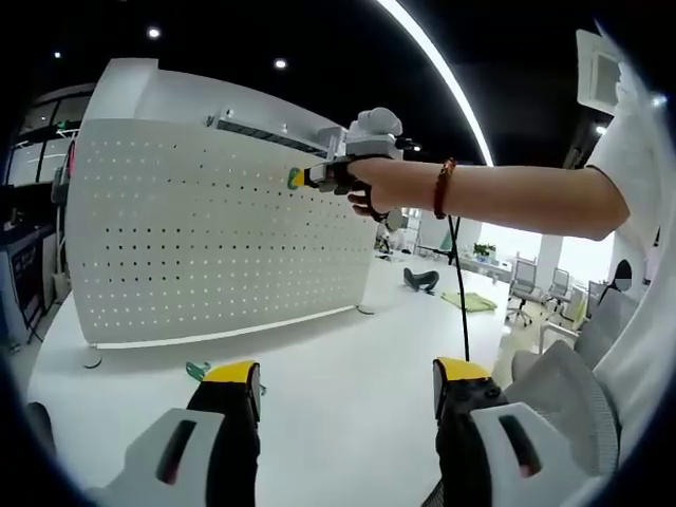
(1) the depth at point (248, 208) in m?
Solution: Approximately 0.357 meters.
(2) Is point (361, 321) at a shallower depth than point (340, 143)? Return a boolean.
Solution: True
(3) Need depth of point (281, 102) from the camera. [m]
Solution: Approximately 2.493 meters.
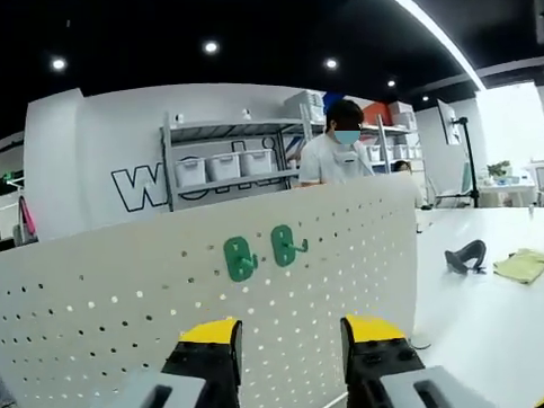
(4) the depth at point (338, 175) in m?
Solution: Approximately 1.516 meters.
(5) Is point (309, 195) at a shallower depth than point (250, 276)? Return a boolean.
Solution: False
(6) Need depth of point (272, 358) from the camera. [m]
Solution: Approximately 0.242 meters.
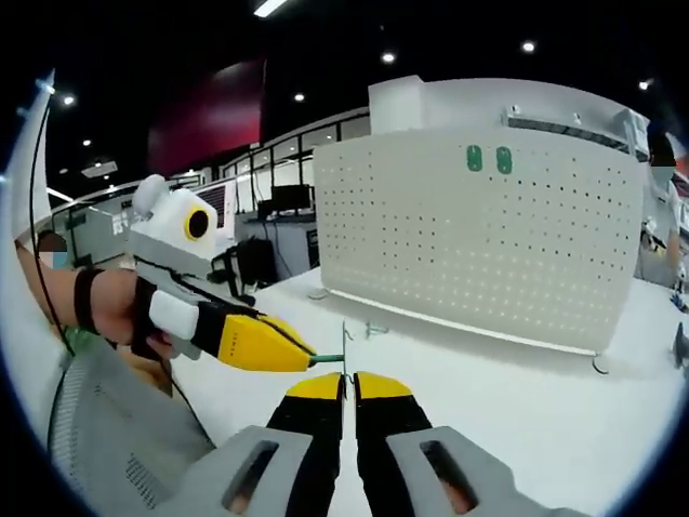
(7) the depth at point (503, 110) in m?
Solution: Approximately 1.360 meters.
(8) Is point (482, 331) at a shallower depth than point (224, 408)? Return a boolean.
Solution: False
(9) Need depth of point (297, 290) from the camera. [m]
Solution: Approximately 0.629 meters.
